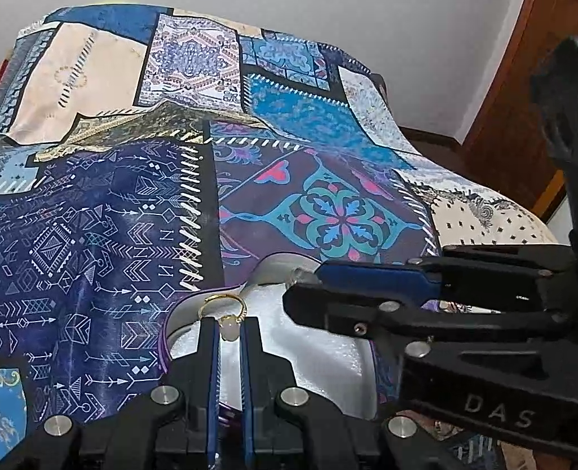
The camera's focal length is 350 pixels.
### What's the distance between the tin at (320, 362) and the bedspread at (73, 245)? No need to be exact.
15 centimetres or so.

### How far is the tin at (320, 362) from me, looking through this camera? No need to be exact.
15 centimetres.

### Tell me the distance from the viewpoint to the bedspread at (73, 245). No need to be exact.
Roughly 17 centimetres from the viewpoint.

